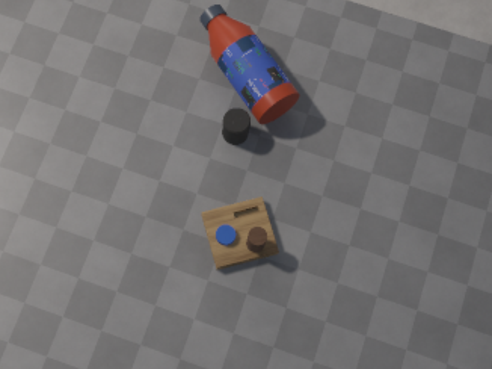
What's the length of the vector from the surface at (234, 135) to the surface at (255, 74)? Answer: About 0.070 m.
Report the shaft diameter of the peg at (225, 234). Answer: About 0.022 m.
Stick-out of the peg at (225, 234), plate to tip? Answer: About 0.007 m.
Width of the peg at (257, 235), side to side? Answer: About 0.020 m.
